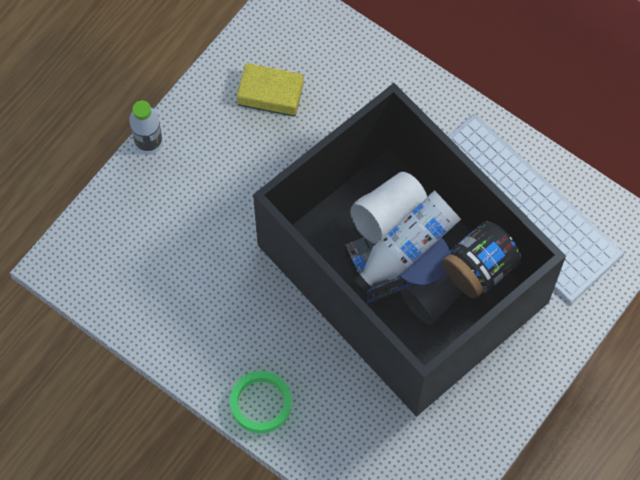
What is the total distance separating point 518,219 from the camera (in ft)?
8.974

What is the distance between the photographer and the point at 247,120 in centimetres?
303.6

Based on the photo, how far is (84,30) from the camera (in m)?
3.874

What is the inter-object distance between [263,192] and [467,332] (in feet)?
1.284

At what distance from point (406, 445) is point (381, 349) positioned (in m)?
0.189

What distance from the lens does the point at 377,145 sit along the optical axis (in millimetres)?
2961

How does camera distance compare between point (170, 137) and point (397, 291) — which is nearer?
point (397, 291)

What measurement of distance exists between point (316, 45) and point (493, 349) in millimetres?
640

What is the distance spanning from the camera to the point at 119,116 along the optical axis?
3.796 m

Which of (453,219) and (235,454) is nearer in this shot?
(453,219)

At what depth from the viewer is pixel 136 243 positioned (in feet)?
9.681

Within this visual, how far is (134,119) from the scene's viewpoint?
9.566ft

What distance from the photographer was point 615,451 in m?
3.521

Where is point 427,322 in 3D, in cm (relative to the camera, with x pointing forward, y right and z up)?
(287.9, 17.8, -13.6)

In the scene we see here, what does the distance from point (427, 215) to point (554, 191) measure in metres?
0.341

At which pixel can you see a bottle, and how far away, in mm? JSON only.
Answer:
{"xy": [145, 128], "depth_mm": 2921}

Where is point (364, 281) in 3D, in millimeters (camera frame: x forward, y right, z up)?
(2749, 70, -66)
